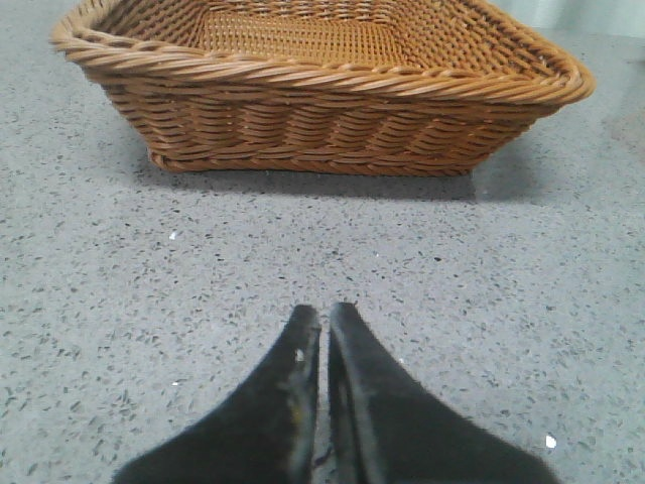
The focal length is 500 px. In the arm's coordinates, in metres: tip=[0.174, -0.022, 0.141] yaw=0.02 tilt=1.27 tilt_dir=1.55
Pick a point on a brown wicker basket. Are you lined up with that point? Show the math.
Brown wicker basket: pixel (323, 112)
Spot straight below the gripper: (301, 448)
Gap right in the picture ≈ 0.001 m
Gap up in the picture ≈ 0.128 m
Picture right, in the arm's axes = (cos(yaw), sin(yaw)) = (cos(0.02), sin(0.02)) = (1.000, 0.020)
Picture up, in the arm's axes = (-sin(yaw), cos(yaw)) = (-0.020, 1.000)
Move = gap right × picture right + gap up × picture up = 0.001 × (1.000, 0.020) + 0.128 × (-0.020, 1.000) = (-0.002, 0.128) m
Target = tip + move = (0.174, -0.022) + (-0.002, 0.128) = (0.172, 0.106) m
Distance to move = √((-0.002)² + 0.128²) = 0.128 m
Lined up (within 0.02 m)? 0.128 ≥ 0.02, so no
